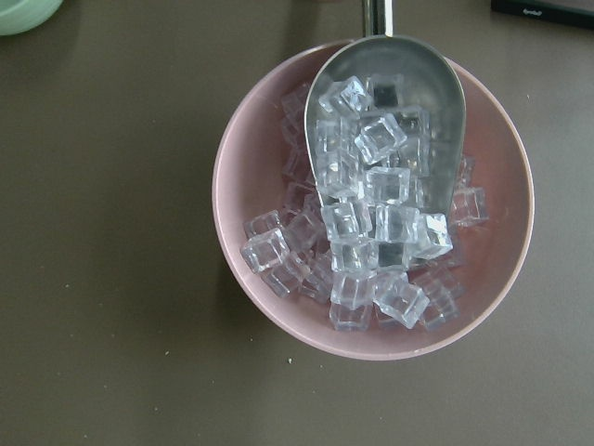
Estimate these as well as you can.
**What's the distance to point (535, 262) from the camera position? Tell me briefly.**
Point (535, 262) sits 14.1 in from the camera.

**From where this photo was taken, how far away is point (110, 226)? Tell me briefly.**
Point (110, 226) appears at a camera distance of 13.9 in.

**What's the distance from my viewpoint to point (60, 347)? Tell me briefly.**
The camera is separated from point (60, 347) by 13.4 in.

